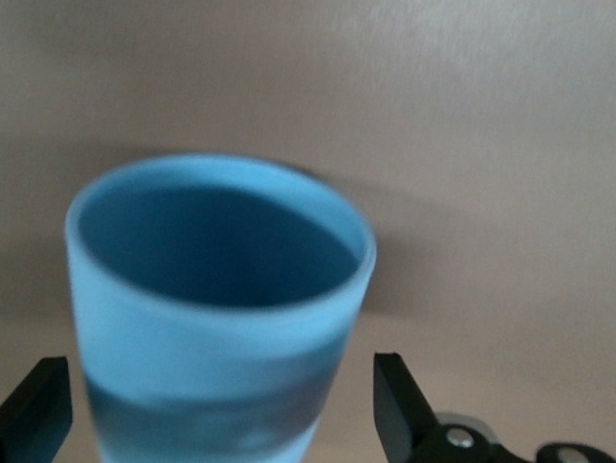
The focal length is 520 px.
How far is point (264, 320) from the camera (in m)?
0.114
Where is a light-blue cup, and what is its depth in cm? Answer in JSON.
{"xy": [222, 267], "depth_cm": 17.6}
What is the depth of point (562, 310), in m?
0.180
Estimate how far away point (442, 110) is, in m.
0.158
